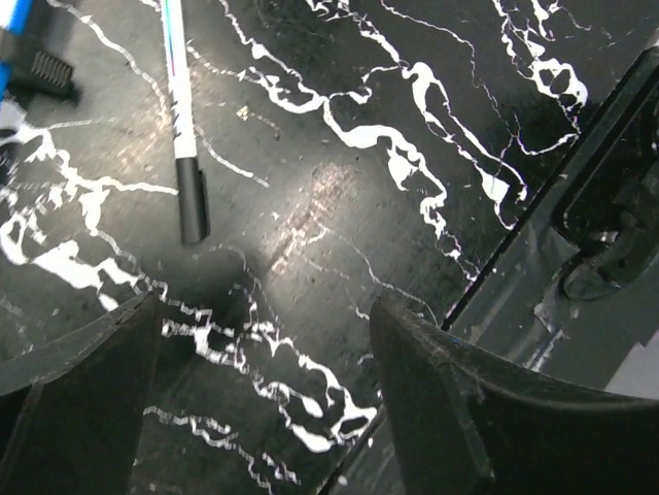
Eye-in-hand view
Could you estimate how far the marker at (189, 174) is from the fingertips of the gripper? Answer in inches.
Distance is 3.8 inches.
